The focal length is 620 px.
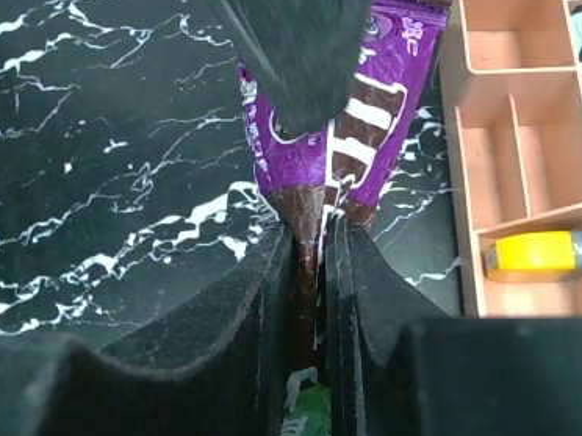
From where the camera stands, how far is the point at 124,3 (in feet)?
1.531

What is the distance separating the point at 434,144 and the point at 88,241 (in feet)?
0.784

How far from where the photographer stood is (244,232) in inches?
16.14

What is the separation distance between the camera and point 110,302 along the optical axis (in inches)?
15.96

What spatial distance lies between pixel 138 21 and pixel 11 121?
11.5 centimetres

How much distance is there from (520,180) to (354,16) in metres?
0.269

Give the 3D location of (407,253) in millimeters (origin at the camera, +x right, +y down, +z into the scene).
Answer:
(76, 23, 396)

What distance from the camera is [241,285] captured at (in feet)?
0.331

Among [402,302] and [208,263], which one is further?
[208,263]

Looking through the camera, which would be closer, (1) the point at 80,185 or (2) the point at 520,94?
(2) the point at 520,94

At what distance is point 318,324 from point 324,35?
0.059 meters

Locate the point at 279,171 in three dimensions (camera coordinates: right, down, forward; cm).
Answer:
(-0.2, -1.0, 13.4)

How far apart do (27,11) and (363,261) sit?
0.450 meters

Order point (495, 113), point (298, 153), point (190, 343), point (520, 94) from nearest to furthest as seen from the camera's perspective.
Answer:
point (190, 343) → point (298, 153) → point (520, 94) → point (495, 113)

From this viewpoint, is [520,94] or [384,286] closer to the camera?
[384,286]

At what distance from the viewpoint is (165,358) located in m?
0.070

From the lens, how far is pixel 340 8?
0.105m

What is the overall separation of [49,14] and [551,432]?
1.667 feet

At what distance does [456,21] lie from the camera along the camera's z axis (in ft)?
1.175

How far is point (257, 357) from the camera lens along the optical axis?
99mm

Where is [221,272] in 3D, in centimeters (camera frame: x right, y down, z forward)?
(-4.4, 3.4, 40.4)

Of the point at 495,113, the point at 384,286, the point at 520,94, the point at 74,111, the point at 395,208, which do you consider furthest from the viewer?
the point at 74,111

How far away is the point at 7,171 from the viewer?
43.6 centimetres
